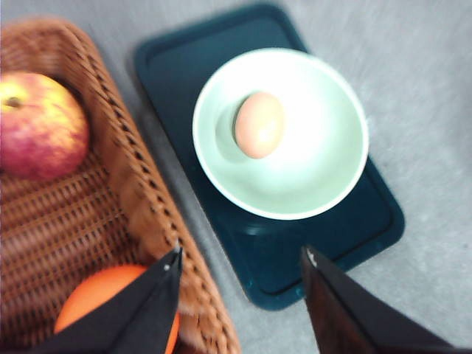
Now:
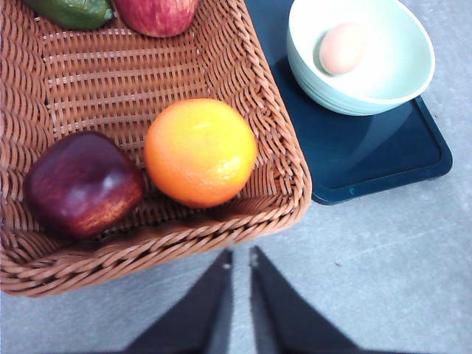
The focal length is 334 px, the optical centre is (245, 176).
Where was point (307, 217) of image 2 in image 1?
[257, 328]
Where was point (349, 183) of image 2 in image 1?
[293, 282]
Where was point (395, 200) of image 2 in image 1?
hidden
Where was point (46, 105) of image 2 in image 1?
out of view
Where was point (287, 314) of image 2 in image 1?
on the gripper
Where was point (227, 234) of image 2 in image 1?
out of view
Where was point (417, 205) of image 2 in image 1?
[371, 280]
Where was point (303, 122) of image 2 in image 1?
[238, 219]
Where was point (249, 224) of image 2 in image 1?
out of view
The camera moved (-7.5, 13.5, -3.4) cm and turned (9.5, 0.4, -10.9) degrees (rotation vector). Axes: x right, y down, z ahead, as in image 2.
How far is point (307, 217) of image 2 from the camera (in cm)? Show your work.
Match in image 1: (257, 328)
Lens distortion: small
With the camera's turn undone = (257, 328) rotated by (-9.5, -0.4, 10.9) degrees = (218, 400)
Disparity in y = 400 - 217 = 183 px
Pixels from centre = 400 - 176 = 224 px
Depth = (focal length * move down - pixels from centre * move ahead) / disparity = (334 * 13.5 - 224 * (-3.4)) / 183 = (4509 - (-761.6)) / 183 = 5270.6 / 183 = 28.8 cm
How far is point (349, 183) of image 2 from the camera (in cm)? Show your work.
Match in image 1: (293, 282)
Lens distortion: small
With the camera's turn undone = (293, 282) rotated by (-9.5, -0.4, 10.9) degrees = (266, 354)
Disparity in y = 354 - 183 = 171 px
Pixels from centre = 354 - 176 = 178 px
Depth = (focal length * move down - pixels from centre * move ahead) / disparity = (334 * 13.5 - 178 * (-3.4)) / 171 = (4509 - (-605.2)) / 171 = 5114.2 / 171 = 29.9 cm
